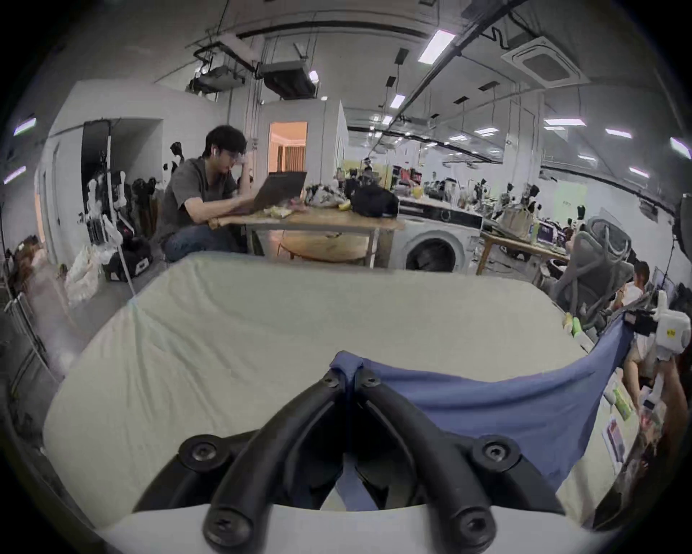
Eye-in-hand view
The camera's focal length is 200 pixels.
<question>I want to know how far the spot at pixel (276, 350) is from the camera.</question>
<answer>The spot at pixel (276, 350) sits about 44.3cm away.</answer>
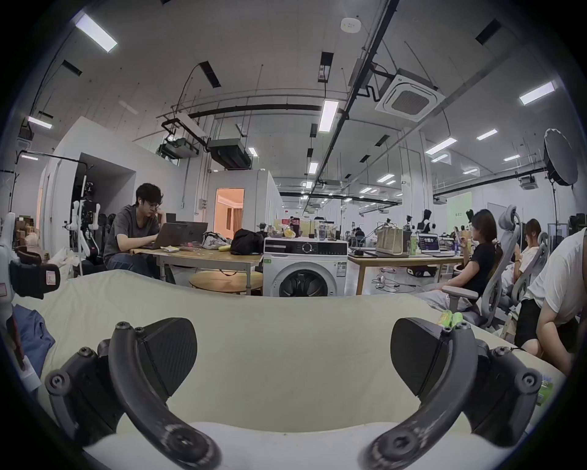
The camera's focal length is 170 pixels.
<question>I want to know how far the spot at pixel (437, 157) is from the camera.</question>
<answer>The spot at pixel (437, 157) sits about 479.8cm away.</answer>
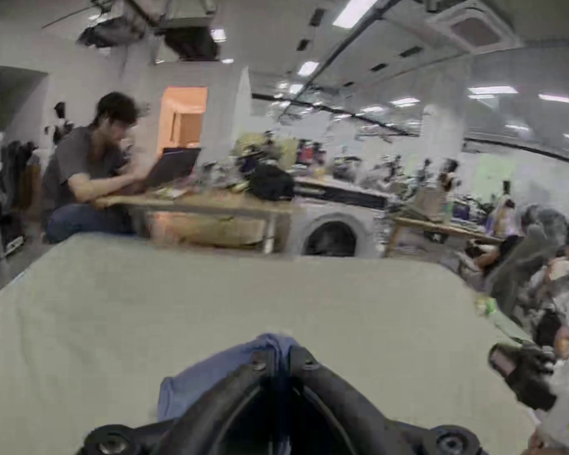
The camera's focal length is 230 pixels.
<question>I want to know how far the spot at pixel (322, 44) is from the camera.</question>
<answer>The spot at pixel (322, 44) sits about 596.0cm away.</answer>
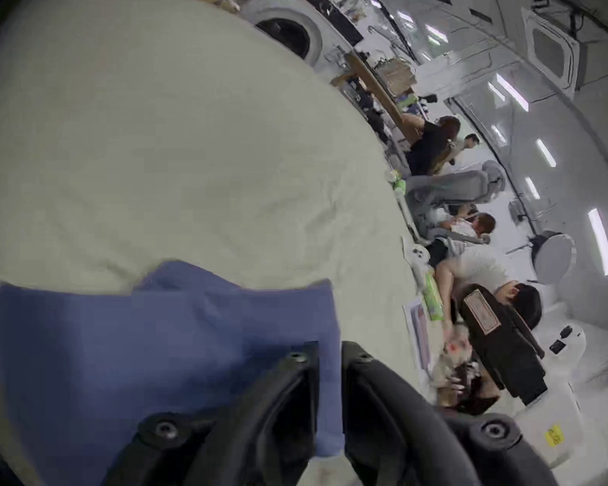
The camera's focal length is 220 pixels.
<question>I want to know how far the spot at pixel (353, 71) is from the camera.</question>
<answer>The spot at pixel (353, 71) sits about 100.2cm away.</answer>
